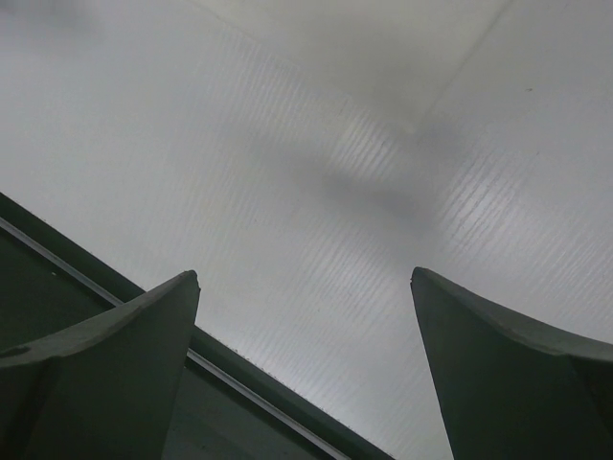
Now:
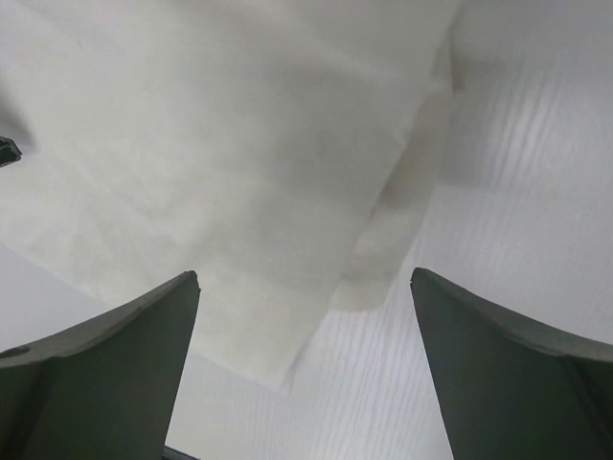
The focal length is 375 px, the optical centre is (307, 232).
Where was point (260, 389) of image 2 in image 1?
[324, 230]
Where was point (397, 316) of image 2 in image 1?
[539, 163]
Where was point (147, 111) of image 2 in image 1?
out of view
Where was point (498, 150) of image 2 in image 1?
out of view
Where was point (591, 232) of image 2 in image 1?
out of view
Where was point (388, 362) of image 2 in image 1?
[501, 219]
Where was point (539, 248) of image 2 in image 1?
out of view
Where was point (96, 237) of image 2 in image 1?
out of view
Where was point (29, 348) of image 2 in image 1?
on the gripper
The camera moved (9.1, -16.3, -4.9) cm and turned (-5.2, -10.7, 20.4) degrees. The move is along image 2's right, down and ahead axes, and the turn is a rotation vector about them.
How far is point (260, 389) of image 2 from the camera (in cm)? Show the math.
In image 1: (324, 230)
Lens distortion: small
Corrected for the turn = (324, 230) rotated by (5.2, 10.7, -20.4) degrees = (386, 177)
Shift in y = 177 − 389 = -212 px
Pixels from centre = 177 − 232 = -55 px
Depth = (focal length × move down − pixels from centre × move ahead) ÷ shift = (375 × (-16.3) − (-55) × (-4.9)) ÷ (-212) = (-6112.5 − 269.5) ÷ (-212) = -6382 ÷ (-212) = 30.1 cm
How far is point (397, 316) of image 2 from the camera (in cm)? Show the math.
In image 1: (539, 163)
Lens distortion: small
Corrected for the turn = (539, 163) rotated by (5.2, 10.7, -20.4) degrees = (604, 10)
Shift in y = 10 − 316 = -306 px
Pixels from centre = 10 − 232 = -222 px
Depth = (focal length × move down − pixels from centre × move ahead) ÷ shift = (375 × (-16.3) − (-222) × (-4.9)) ÷ (-306) = (-6112.5 − 1087.8) ÷ (-306) = -7200.3 ÷ (-306) = 23.5 cm
